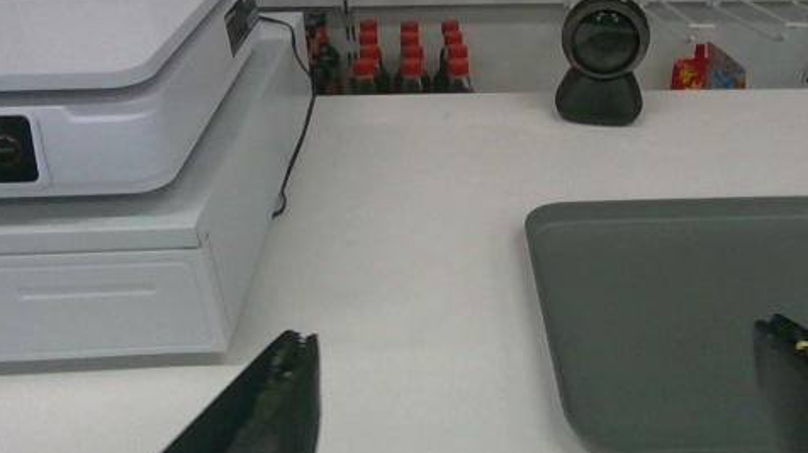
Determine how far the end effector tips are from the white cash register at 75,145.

333 millimetres

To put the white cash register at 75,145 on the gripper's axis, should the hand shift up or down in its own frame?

down

